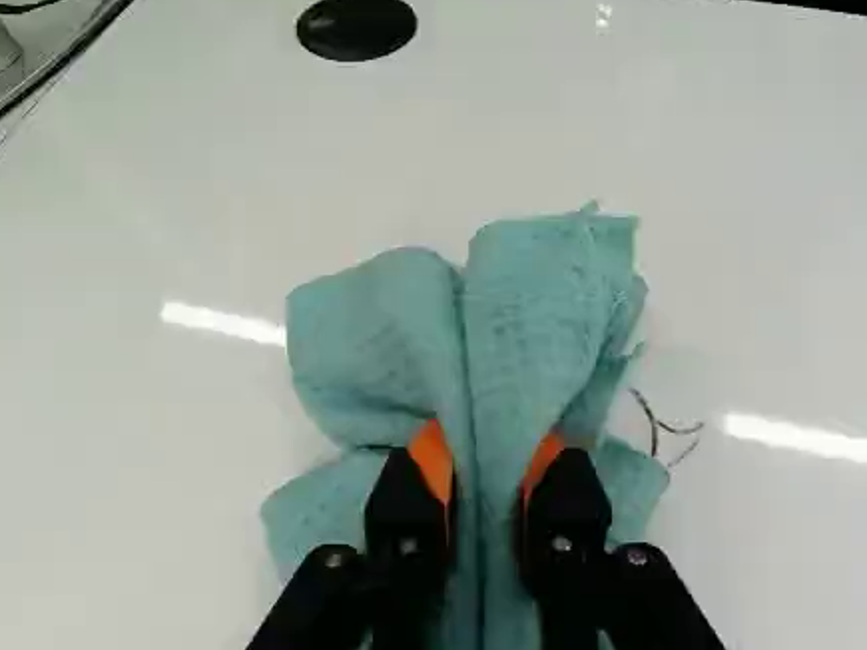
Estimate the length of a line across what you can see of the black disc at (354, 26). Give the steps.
True span ≈ 8.5 cm
Opposite edges: (297, 26), (415, 26)
Apparent span = 415 - 297 = 118 px
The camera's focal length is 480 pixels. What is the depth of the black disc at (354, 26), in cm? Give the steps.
Depth = focal length × true span / apparent span = 480 × 8.5 / 118 = 34.6 cm
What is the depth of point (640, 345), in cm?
22.3
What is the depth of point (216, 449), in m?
0.198
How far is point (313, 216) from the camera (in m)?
0.259
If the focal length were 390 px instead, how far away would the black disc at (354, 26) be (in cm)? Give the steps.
Depth = focal length × true span / apparent span = 390 × 8.5 / 118 = 28.1 cm
